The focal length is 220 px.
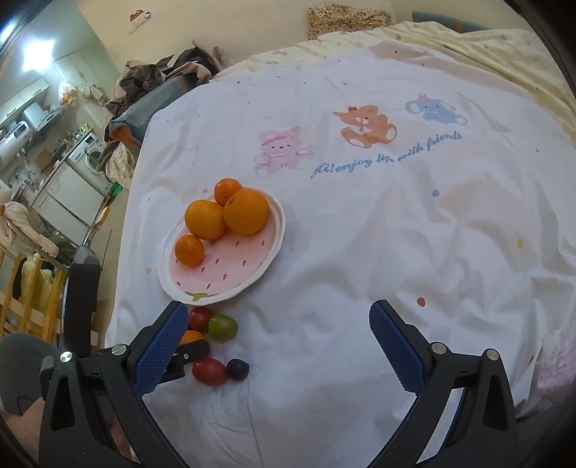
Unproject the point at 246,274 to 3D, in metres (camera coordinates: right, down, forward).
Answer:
(-0.040, 0.043, 0.265)

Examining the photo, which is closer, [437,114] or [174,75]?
[437,114]

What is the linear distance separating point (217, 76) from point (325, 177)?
884mm

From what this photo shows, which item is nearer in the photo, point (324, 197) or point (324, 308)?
point (324, 308)

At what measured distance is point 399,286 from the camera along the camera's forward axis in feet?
0.616

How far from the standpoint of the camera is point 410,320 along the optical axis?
0.166 meters

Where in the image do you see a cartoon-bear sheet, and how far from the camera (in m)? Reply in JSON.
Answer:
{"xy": [360, 224], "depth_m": 0.242}

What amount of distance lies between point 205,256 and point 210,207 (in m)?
0.072

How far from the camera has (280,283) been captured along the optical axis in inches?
9.34

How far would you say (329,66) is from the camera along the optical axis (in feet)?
1.800

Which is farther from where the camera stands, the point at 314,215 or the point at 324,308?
the point at 314,215

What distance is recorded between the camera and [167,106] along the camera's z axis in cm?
58.4

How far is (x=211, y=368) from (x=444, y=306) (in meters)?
0.239

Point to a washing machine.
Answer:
[89,153]

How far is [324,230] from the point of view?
0.843 feet

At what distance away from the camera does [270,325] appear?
0.219 m

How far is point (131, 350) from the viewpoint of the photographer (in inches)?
2.48

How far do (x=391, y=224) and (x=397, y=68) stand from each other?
55.7 centimetres

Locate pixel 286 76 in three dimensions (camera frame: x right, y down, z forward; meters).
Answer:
(0.023, -0.532, 0.583)
